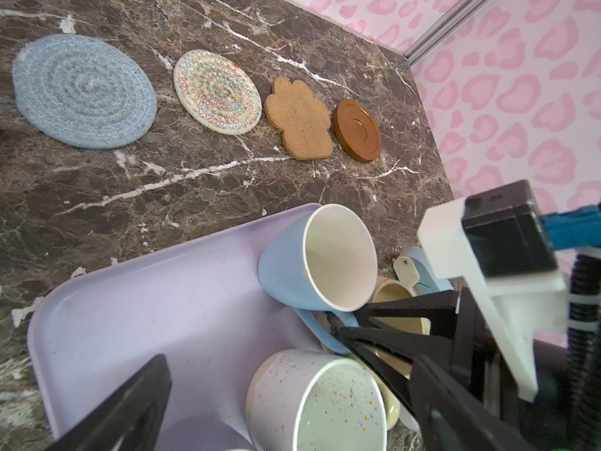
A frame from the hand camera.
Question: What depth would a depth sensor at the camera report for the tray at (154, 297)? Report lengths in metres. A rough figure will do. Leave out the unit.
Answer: 0.21

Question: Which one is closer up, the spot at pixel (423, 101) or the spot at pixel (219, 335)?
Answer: spot at pixel (219, 335)

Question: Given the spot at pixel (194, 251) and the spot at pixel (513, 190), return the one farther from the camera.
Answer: spot at pixel (194, 251)

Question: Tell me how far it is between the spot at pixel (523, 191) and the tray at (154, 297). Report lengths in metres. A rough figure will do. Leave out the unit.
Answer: 0.25

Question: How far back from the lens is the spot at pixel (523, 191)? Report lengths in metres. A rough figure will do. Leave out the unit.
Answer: 0.11

